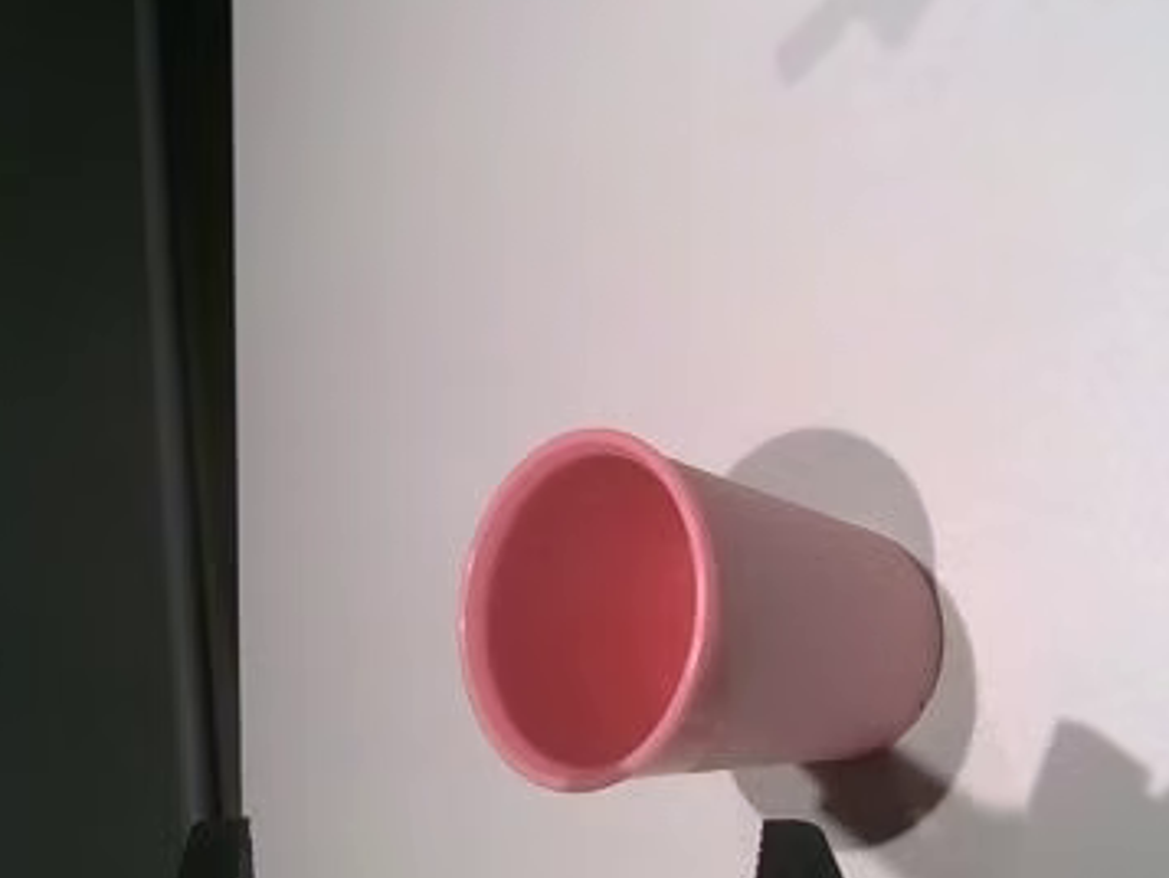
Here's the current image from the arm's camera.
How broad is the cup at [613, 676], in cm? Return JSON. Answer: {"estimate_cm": 5.4}
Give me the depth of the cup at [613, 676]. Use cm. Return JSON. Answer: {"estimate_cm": 27.0}
